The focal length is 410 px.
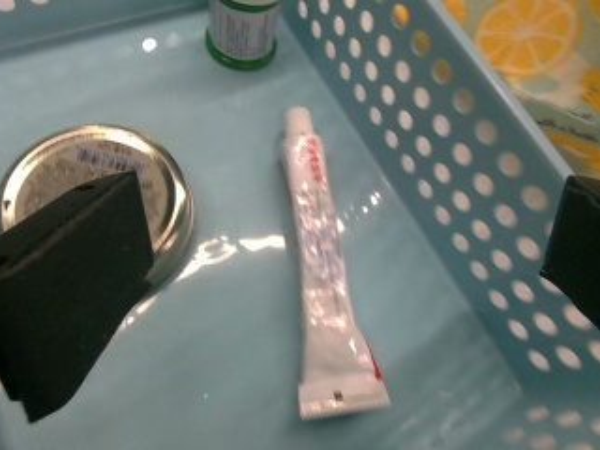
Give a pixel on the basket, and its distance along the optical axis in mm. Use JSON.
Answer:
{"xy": [486, 177], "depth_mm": 155}

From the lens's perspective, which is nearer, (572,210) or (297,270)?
(572,210)

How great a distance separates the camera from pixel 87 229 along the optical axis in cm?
6.8

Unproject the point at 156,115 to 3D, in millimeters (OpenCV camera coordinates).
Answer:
(-71, -54, 205)

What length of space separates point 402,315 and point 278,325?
0.188 ft

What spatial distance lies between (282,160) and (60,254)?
0.138 m

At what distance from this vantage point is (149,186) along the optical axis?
0.165 m

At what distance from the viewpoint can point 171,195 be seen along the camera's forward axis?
0.166m

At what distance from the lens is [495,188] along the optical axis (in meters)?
0.153

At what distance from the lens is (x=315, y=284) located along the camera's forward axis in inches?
6.55

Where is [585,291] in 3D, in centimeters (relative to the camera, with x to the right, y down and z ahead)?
(5.4, 1.3, 7.4)

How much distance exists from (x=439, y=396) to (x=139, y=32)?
0.236 meters

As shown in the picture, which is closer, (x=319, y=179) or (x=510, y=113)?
(x=510, y=113)

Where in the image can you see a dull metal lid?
(102,177)

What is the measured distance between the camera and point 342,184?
0.207 metres

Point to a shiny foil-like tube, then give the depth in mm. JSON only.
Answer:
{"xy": [321, 261], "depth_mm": 169}

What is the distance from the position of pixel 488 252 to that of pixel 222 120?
0.142 meters

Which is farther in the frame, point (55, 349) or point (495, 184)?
point (495, 184)

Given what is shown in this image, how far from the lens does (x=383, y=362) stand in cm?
17.7

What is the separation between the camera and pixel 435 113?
16.6 centimetres
